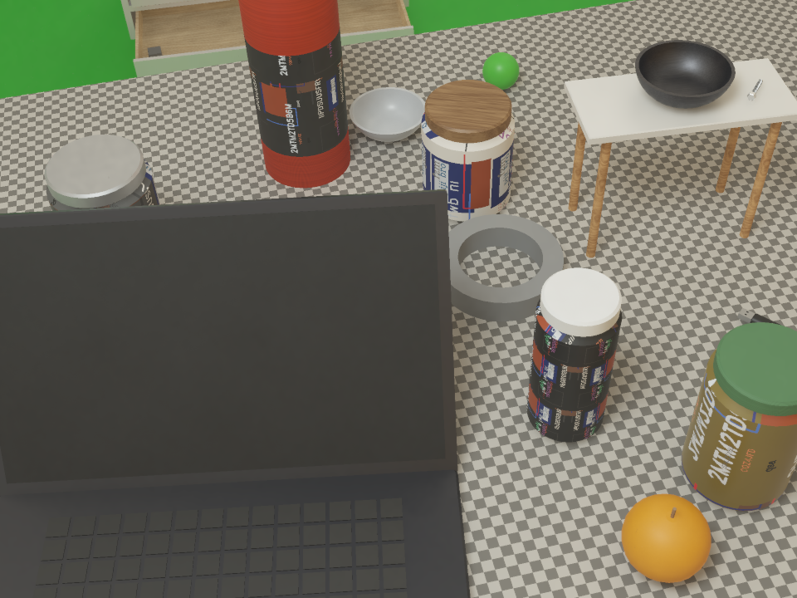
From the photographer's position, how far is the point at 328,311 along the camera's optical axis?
0.76m

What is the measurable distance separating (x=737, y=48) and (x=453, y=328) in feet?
1.74

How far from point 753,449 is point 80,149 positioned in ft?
1.91

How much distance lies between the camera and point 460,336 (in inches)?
35.58

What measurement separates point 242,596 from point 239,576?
0.051 ft

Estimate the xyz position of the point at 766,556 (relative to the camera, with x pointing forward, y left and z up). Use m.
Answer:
(0.753, -0.265, -0.186)

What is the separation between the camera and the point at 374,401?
2.557 feet

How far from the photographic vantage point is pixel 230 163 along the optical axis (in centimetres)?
107.3

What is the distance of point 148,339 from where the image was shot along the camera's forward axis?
2.498 ft

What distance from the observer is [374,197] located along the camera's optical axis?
736 mm

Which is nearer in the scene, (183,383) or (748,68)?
(183,383)

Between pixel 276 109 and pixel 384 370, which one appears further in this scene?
pixel 276 109

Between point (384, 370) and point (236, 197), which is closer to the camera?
point (384, 370)

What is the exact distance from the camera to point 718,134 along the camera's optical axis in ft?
3.54

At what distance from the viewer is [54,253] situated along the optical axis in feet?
2.43

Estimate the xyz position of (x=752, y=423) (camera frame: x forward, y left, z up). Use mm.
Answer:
(698, -237, -83)

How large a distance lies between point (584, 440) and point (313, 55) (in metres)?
0.41
